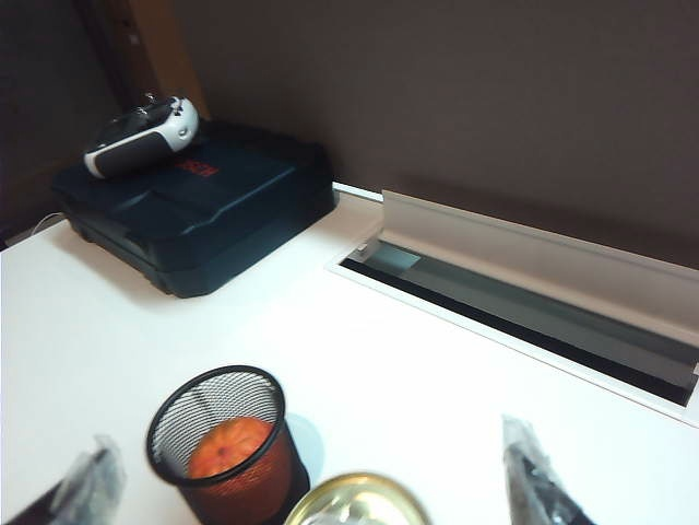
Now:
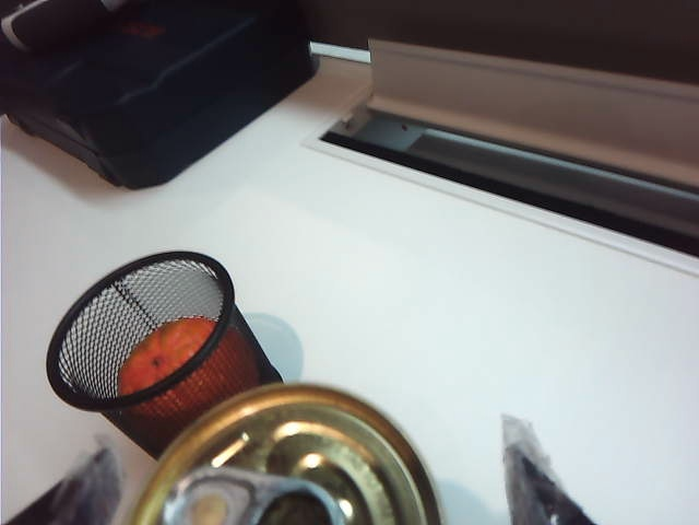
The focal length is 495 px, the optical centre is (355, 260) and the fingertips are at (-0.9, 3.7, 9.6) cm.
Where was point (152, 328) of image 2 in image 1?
[213, 423]
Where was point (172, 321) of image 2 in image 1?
[230, 418]
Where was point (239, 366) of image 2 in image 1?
[280, 459]
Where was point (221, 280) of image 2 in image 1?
[274, 390]
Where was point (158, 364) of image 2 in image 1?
[223, 454]
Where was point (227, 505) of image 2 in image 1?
out of view
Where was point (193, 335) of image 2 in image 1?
[248, 431]
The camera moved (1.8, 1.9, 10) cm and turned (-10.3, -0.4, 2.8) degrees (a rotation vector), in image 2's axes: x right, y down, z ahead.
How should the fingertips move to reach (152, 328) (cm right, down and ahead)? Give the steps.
Same point in image 1: (213, 423)
Lens distortion: small
Corrected for the turn = (213, 423) rotated by (10.3, 0.4, -2.8) degrees = (228, 335)
Shift in x = 228 − 152 = 76 px
Pixels from centre = 228 − 355 = -127 px
Depth = (focal length × move right − pixels from centre × move ahead) / shift = (495 × 1.8 − (-127) × 10) / 76 = (891 − (-1270)) / 76 = 2161 / 76 = 28.4 cm
Right of the camera = (x − centre x) × depth / focal length = (152 − 355) × 28.4 / 495 = -11.6 cm
Down from the camera = (y − centre y) × depth / focal length = (328 − 260) × 28.4 / 495 = 3.9 cm
Offset = (right, down, depth) − fingertips = (-11.6, 3.9, 28.4) − (-0.9, 3.7, 9.6) = (-10.7, 0.2, 18.8) cm
Is that point where the fingertips would close? no
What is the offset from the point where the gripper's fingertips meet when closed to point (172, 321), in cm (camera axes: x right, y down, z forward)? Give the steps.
Same point in image 1: (230, 418)
Lens distortion: small
Corrected for the turn = (230, 418) rotated by (10.3, 0.4, -2.8) degrees = (244, 330)
Shift in x = 244 − 172 = 72 px
Pixels from centre = 244 − 355 = -111 px
Depth = (focal length × move right − pixels from centre × move ahead) / shift = (495 × 1.8 − (-111) × 10) / 72 = (891 − (-1110)) / 72 = 2001 / 72 = 27.8 cm
Right of the camera = (x − centre x) × depth / focal length = (172 − 355) × 27.8 / 495 = -10.3 cm
Down from the camera = (y − centre y) × depth / focal length = (321 − 260) × 27.8 / 495 = 3.4 cm
Offset = (right, down, depth) − fingertips = (-10.3, 3.4, 27.8) − (-0.9, 3.7, 9.6) = (-9.4, -0.3, 18.2) cm
Is that point where the fingertips would close? no
